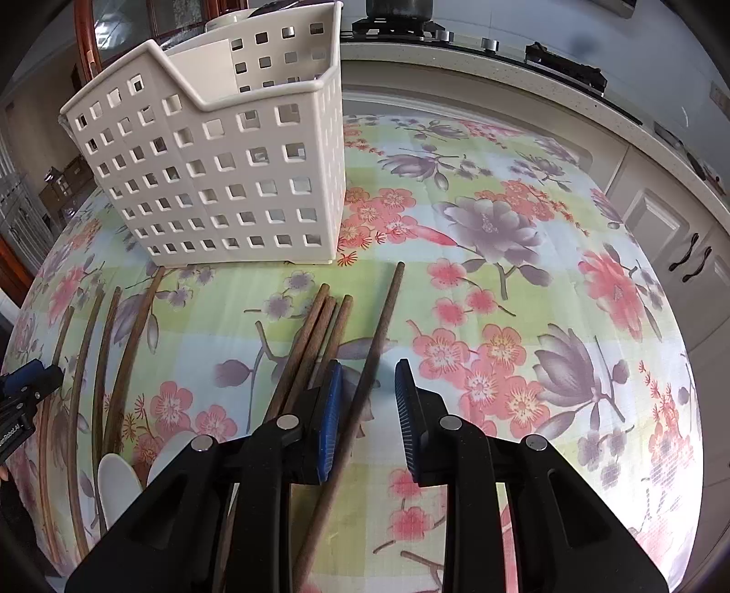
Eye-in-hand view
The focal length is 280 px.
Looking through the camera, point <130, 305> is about 6in away.
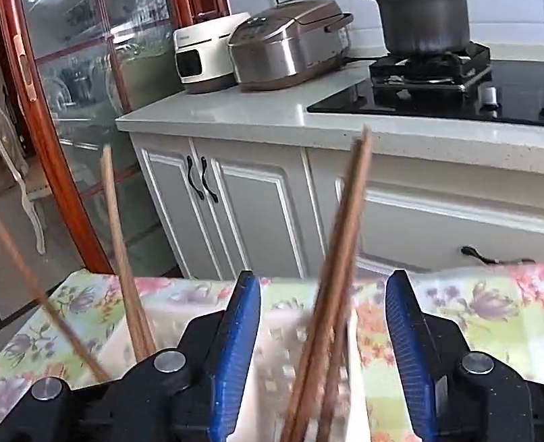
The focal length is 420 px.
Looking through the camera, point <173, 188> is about 50in away.
